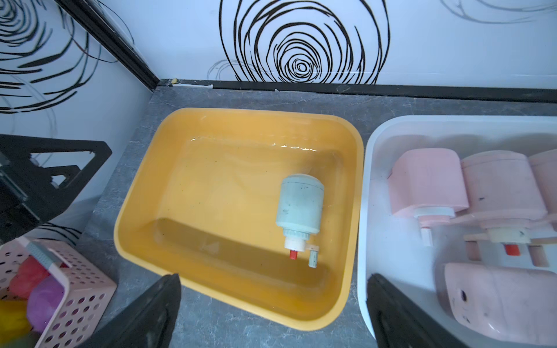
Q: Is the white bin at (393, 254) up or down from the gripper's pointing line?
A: In the gripper frame, pointing straight at the white bin at (393, 254) requires the gripper to move down.
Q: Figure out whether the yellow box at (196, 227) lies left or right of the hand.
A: Looks like left.
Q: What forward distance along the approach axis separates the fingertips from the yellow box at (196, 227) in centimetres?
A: Still 20.6 cm.
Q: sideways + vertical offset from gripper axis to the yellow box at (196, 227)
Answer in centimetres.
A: The gripper should go 13.8 cm to the left and 14.8 cm down.
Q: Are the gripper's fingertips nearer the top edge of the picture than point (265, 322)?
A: Yes.
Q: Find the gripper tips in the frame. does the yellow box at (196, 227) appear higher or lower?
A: The yellow box at (196, 227) is higher in the frame.
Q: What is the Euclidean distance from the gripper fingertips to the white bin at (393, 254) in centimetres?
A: About 23.4 cm from the white bin at (393, 254).
